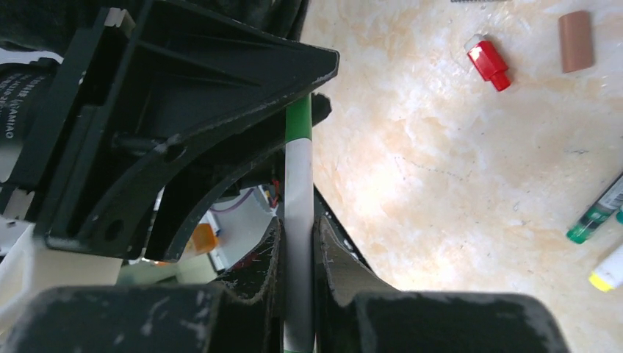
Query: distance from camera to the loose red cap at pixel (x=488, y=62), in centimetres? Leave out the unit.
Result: 20.5
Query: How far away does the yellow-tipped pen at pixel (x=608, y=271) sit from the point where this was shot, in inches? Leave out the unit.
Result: 7.0
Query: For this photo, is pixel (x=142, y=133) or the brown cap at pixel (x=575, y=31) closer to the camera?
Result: pixel (x=142, y=133)
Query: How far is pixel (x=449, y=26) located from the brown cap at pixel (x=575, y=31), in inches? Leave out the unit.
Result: 3.2
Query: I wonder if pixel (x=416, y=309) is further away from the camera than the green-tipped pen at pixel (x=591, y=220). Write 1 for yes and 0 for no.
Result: 0
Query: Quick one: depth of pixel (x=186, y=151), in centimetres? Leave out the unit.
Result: 11.9
